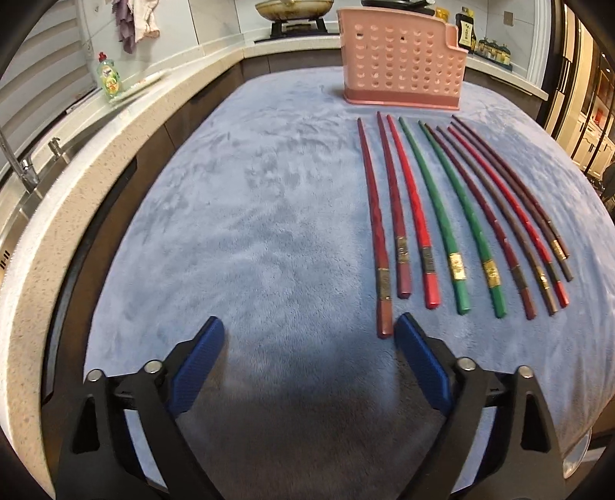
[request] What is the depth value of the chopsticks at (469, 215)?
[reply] 149 mm.
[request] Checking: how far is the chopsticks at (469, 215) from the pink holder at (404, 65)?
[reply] 227 mm.
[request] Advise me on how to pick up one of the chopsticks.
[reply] Grip it gently around its middle.
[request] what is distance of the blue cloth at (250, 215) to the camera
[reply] 172 mm.
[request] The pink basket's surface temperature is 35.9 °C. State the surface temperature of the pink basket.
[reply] 35.9 °C
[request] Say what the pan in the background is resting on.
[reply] The pan is on the stove.
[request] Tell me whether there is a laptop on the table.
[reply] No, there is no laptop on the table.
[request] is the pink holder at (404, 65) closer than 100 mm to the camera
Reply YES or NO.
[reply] NO.
